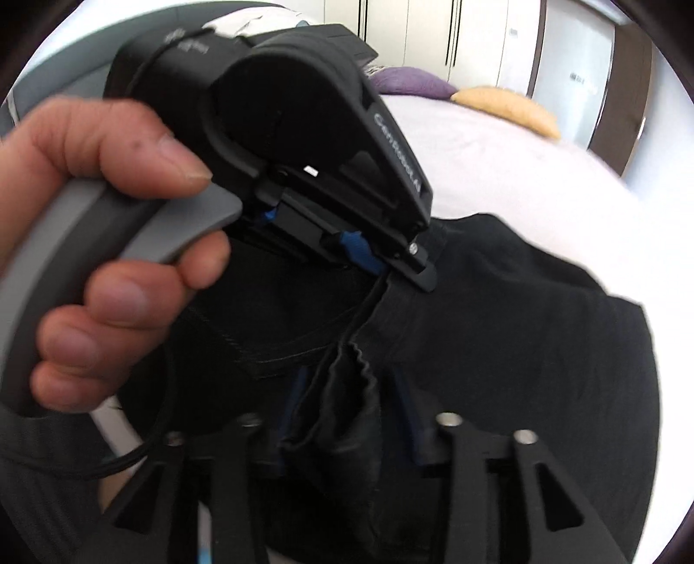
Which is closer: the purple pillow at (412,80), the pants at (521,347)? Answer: The pants
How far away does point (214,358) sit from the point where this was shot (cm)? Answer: 15.2 centimeters
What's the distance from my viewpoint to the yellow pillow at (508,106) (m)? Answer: 0.641 meters
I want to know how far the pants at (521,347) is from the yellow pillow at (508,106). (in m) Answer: 1.001 meters
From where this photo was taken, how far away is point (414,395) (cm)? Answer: 9.3 centimeters
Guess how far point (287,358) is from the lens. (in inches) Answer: 5.9 inches
